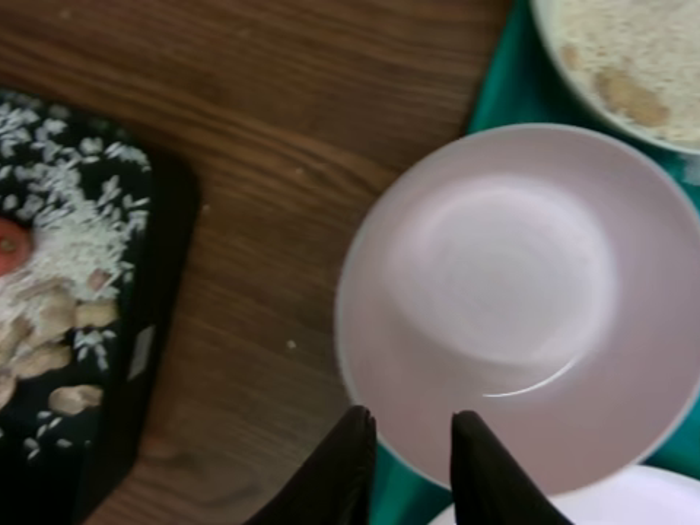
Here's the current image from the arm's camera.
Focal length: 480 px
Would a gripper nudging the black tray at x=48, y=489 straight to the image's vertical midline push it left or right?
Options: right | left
right
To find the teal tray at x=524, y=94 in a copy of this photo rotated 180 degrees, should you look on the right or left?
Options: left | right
left
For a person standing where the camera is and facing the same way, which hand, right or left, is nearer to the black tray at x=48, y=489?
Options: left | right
left
